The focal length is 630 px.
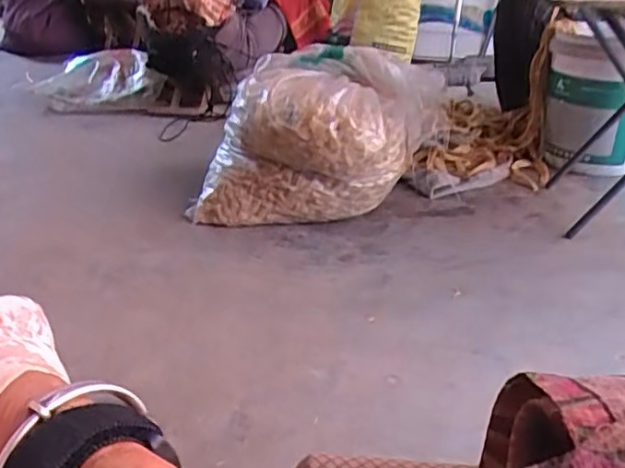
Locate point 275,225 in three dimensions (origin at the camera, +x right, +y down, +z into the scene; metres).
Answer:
(-0.086, -0.020, 1.441)

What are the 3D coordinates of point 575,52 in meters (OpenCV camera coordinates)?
(0.693, -0.480, 1.650)

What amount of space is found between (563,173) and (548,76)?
0.873 feet

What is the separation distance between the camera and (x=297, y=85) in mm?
1424

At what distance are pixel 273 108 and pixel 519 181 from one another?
0.702m

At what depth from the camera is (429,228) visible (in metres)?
1.418

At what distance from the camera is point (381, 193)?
57.38 inches

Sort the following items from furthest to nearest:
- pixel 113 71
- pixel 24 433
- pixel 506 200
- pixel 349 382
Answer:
pixel 113 71 > pixel 506 200 > pixel 349 382 > pixel 24 433

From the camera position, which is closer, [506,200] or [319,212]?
[319,212]

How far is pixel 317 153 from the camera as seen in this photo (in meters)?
1.351

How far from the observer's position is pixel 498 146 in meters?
1.839

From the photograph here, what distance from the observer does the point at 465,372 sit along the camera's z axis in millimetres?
959

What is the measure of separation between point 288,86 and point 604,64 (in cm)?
80.4

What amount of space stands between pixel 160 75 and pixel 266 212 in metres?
1.234

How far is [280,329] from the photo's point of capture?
104.9 cm

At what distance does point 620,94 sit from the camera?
1.553 metres

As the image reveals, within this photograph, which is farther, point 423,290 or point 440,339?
point 423,290

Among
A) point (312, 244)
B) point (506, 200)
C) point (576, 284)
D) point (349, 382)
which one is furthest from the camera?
point (506, 200)

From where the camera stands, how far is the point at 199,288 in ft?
4.043

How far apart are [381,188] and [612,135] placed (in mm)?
623

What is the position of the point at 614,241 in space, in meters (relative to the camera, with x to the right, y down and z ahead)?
(0.651, 0.017, 1.350)

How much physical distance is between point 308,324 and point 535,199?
82.3 centimetres

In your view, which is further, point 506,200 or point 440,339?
point 506,200
